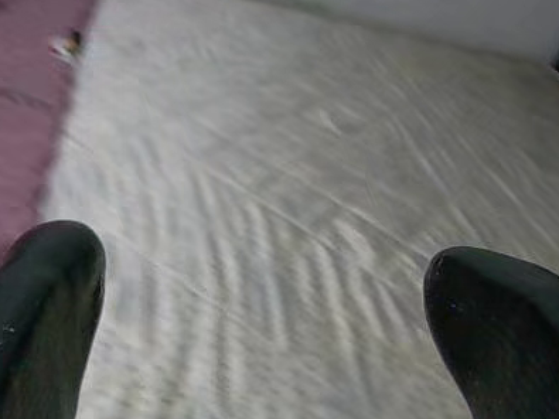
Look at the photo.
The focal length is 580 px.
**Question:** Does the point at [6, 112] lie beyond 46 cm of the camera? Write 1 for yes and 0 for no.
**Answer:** 1

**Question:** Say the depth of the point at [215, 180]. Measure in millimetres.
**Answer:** Its depth is about 737 mm.

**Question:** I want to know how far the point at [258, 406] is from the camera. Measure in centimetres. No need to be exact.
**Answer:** Around 50 cm.

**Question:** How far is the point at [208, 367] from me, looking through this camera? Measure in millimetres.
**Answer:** Estimated at 511 mm.

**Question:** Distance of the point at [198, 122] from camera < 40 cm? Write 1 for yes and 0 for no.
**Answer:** 0

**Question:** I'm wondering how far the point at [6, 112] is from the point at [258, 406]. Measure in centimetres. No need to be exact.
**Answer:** ~47 cm

